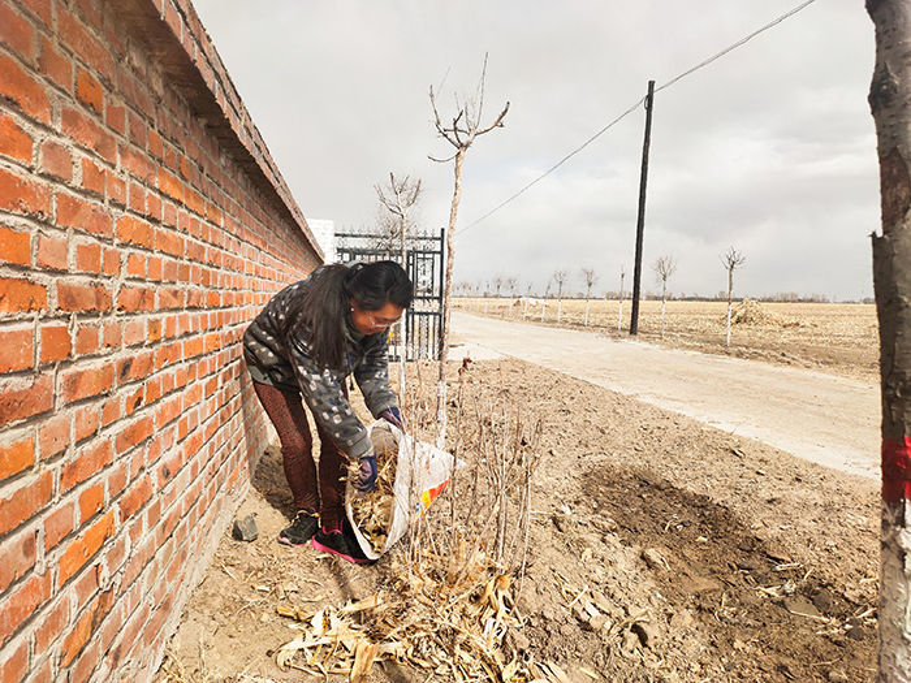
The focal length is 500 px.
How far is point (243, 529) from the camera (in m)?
2.758
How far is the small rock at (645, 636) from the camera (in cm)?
230.5
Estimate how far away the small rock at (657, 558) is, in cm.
295.5
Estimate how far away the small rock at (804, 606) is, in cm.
259.6
